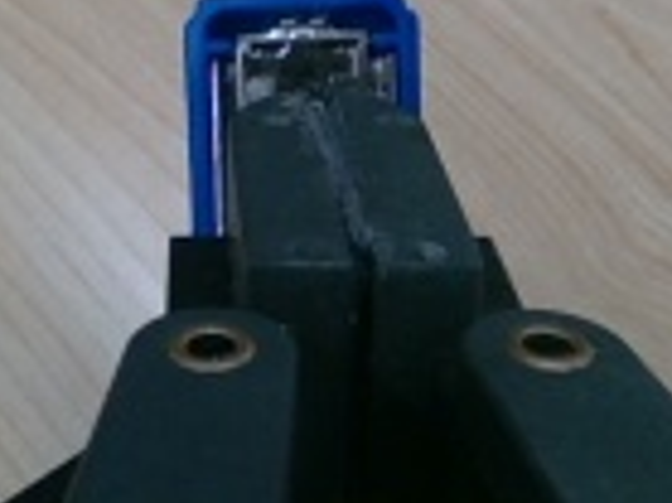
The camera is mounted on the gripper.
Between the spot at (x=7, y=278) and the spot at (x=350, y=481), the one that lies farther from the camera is the spot at (x=7, y=278).
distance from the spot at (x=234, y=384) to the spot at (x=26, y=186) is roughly 166 millimetres
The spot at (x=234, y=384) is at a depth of 69 millimetres.
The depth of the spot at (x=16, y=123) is 231 millimetres.
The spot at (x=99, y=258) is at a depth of 212 millimetres.
